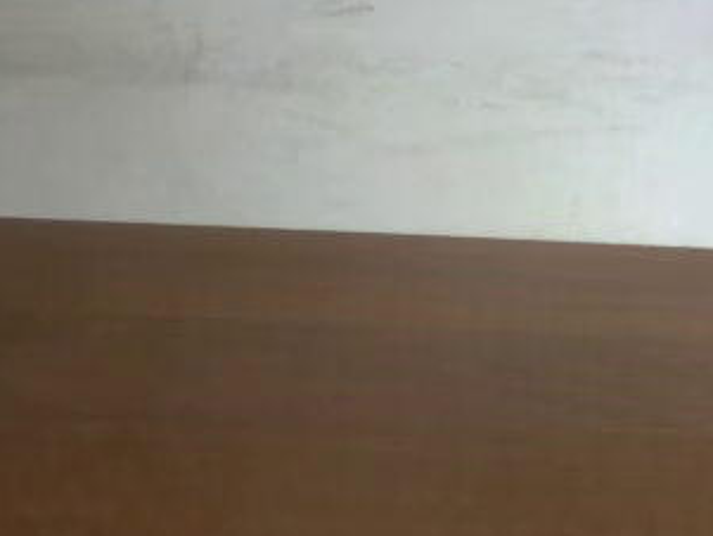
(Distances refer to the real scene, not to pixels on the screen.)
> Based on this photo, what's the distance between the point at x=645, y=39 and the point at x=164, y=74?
Just about 35.4 centimeters.
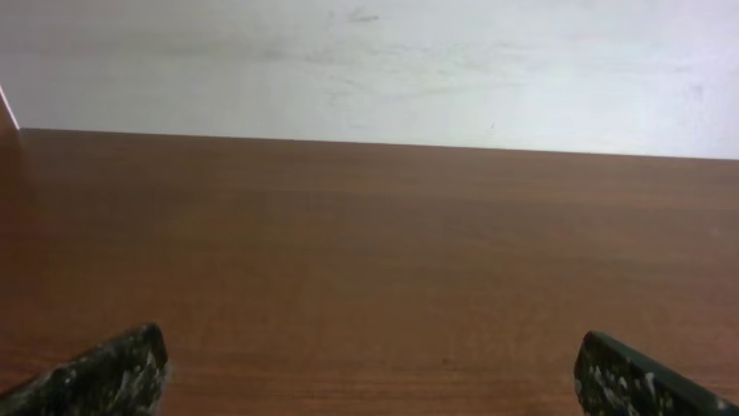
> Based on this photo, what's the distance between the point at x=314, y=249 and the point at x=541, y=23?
Just about 39.9 centimeters.
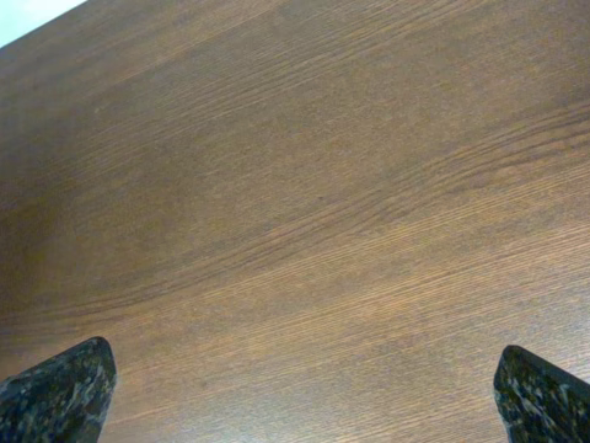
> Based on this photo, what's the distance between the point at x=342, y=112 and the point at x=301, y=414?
Just about 28.9 centimeters.
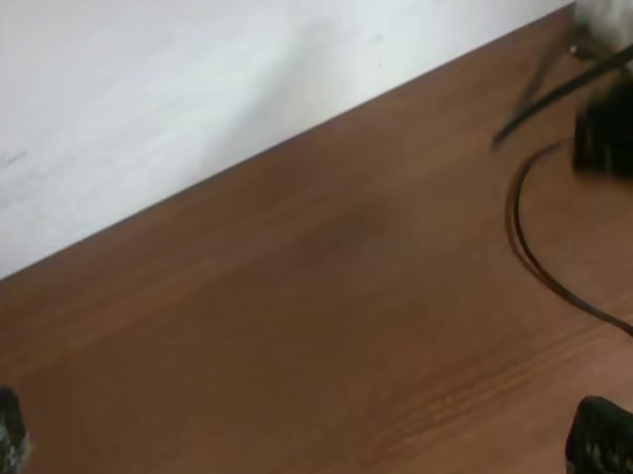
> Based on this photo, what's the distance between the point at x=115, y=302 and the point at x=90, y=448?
Just about 17.2 centimeters.
